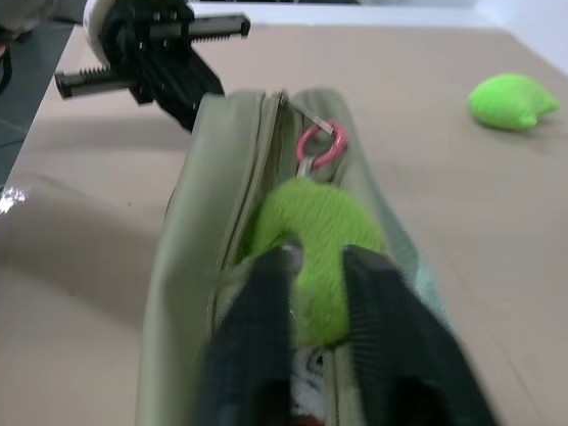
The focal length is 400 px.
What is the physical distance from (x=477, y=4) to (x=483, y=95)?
0.496m

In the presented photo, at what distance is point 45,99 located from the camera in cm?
45.3

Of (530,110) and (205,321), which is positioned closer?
(205,321)

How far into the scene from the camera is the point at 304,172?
139 mm

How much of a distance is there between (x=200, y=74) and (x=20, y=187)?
0.241 metres

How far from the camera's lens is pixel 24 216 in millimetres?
329

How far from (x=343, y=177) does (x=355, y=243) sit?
0.033 m

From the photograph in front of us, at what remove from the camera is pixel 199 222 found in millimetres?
126

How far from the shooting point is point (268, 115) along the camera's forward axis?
152 mm

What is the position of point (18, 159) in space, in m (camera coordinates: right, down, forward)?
(-0.253, -0.051, 0.377)

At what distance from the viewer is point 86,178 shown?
36.9 cm

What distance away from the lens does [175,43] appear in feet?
0.742

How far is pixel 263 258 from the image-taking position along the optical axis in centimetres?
8.9

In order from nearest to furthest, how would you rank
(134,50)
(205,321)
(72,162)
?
1. (205,321)
2. (134,50)
3. (72,162)

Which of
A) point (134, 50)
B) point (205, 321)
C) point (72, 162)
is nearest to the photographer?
point (205, 321)

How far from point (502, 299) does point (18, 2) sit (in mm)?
406

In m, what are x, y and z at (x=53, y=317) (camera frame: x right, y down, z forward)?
(-0.156, 0.071, 0.269)

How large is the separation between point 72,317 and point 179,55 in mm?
187

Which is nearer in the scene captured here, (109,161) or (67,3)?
(67,3)

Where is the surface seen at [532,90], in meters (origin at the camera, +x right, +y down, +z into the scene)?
(0.300, -0.148, 0.488)

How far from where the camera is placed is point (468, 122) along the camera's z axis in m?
0.511

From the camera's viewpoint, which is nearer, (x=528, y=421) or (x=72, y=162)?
(x=528, y=421)

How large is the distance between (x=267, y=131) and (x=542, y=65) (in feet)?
2.385
